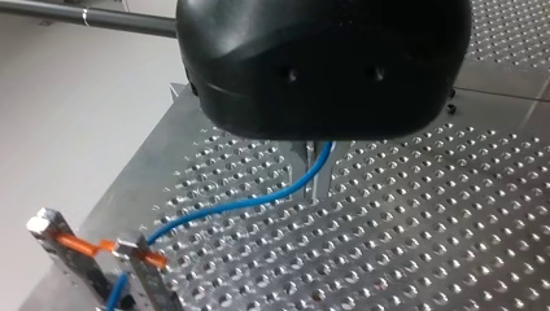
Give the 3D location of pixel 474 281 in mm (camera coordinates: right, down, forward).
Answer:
(138, 81, 281)

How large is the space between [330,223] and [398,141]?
0.12m

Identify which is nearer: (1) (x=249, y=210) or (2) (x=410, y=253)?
(2) (x=410, y=253)

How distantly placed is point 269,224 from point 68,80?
5.385ft

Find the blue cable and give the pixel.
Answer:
(260, 200)

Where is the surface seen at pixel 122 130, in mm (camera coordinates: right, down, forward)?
(-574, -137, 1447)

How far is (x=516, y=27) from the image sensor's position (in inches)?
20.99

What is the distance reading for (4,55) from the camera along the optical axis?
1.79 m

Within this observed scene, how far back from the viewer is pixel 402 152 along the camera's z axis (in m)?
0.37

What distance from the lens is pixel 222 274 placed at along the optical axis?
28.4cm

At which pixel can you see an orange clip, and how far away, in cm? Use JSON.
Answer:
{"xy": [83, 245], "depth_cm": 11.2}

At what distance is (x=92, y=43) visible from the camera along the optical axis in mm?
1835

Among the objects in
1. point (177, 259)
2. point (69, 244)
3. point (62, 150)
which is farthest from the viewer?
point (62, 150)

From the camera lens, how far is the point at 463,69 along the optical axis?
46.4 centimetres

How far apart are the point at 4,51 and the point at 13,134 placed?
2.078ft

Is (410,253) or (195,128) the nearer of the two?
(410,253)

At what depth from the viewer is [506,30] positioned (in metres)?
0.53

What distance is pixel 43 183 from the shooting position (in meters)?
1.28

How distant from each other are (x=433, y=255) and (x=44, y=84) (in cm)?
177.2
